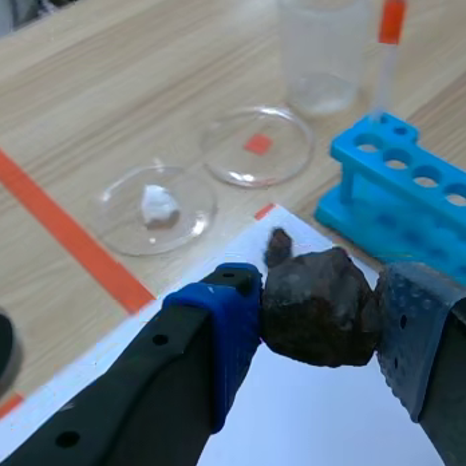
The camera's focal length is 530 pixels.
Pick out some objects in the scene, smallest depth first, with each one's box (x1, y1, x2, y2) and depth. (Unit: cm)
- white rock: [141, 185, 179, 228]; 38.3 cm
- petri dish: [90, 165, 217, 256]; 39.6 cm
- petri dish: [201, 107, 313, 187]; 43.5 cm
- red plastic object: [244, 133, 273, 155]; 43.6 cm

